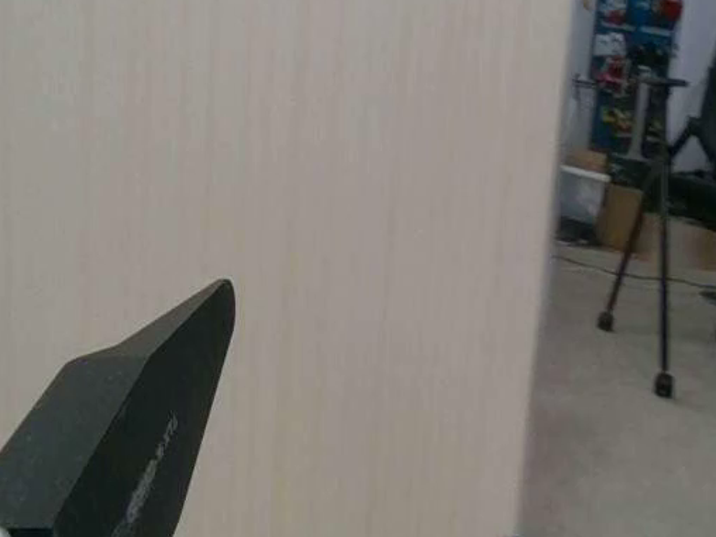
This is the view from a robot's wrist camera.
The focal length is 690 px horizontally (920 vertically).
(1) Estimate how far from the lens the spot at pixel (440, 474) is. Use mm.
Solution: It's roughly 899 mm from the lens.
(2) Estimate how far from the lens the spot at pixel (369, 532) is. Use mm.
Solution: It's roughly 923 mm from the lens.
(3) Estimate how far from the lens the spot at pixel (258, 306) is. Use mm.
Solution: It's roughly 829 mm from the lens.
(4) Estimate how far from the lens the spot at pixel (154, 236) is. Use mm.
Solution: It's roughly 801 mm from the lens.
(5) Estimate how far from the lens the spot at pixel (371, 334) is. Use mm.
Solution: It's roughly 838 mm from the lens.
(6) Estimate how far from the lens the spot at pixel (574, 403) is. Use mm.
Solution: It's roughly 1687 mm from the lens.
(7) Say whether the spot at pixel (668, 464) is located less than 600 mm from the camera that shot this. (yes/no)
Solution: No
